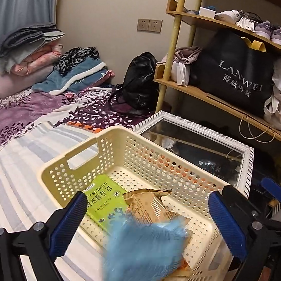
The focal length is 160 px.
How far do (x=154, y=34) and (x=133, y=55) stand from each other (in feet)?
0.716

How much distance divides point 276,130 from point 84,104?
3.054 ft

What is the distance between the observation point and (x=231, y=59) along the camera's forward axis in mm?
435

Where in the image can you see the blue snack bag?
(143,254)

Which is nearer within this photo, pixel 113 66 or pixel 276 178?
pixel 276 178

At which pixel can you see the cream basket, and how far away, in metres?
[86, 145], 0.275 metres

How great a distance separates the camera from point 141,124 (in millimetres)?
558

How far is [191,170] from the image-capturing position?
0.813 ft

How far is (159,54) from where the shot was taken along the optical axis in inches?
34.08

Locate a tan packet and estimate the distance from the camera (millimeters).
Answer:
(148, 207), 216 millimeters

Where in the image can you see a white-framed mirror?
(246,158)

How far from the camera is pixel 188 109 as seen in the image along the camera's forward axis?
90.9 centimetres

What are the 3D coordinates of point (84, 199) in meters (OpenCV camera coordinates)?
(-0.042, 0.043, 0.105)

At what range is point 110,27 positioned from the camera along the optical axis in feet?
3.082

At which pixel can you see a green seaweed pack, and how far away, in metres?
(103,200), 0.252 metres

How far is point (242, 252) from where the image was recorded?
49mm

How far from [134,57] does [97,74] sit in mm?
301

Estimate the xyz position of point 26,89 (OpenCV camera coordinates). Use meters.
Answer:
(-0.919, -0.427, 0.983)

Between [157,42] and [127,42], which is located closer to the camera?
[157,42]

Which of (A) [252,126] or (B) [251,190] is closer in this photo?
(B) [251,190]

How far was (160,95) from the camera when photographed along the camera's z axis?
2.222 ft

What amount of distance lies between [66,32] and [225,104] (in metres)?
1.517
